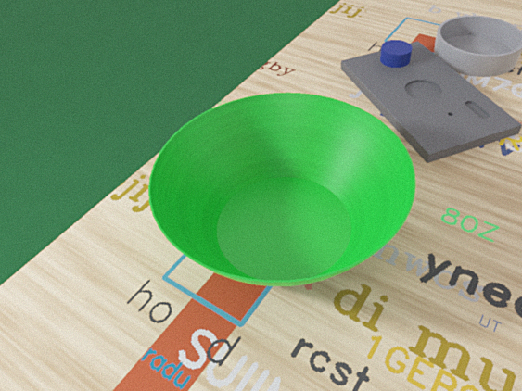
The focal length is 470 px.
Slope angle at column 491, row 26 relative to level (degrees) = 88°
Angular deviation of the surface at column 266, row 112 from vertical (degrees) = 29°
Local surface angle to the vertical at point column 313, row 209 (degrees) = 90°
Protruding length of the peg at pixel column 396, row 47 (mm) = 16 millimeters
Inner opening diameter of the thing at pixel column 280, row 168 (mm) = 180 millimeters
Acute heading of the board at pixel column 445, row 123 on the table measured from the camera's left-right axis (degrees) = 70°
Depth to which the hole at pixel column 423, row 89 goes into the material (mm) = 4 millimeters
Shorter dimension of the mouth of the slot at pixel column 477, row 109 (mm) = 11 millimeters
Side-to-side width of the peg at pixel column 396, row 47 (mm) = 32 millimeters
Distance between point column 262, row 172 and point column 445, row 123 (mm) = 179 millimeters
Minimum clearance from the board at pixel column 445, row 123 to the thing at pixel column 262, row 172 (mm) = 74 millimeters
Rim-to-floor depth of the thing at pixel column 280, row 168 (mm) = 61 millimeters
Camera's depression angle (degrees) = 47°
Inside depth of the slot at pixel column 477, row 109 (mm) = 3 millimeters
